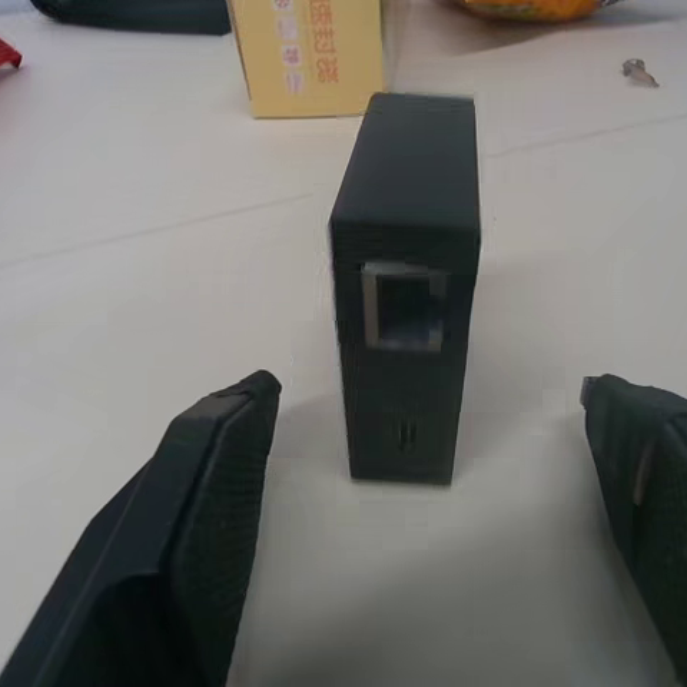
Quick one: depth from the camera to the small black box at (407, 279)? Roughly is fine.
7 centimeters
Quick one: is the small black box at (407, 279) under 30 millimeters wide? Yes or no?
Yes
